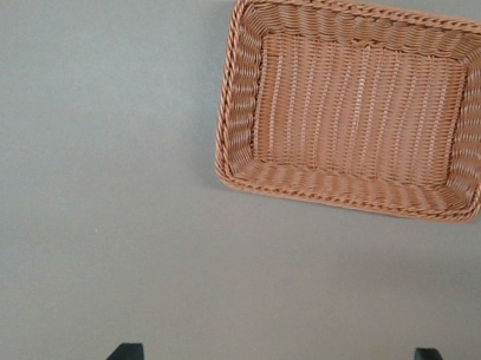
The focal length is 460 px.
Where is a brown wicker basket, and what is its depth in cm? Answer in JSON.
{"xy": [366, 106], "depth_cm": 61.6}
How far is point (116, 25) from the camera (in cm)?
60.8
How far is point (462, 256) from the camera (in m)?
0.647
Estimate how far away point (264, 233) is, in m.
0.646
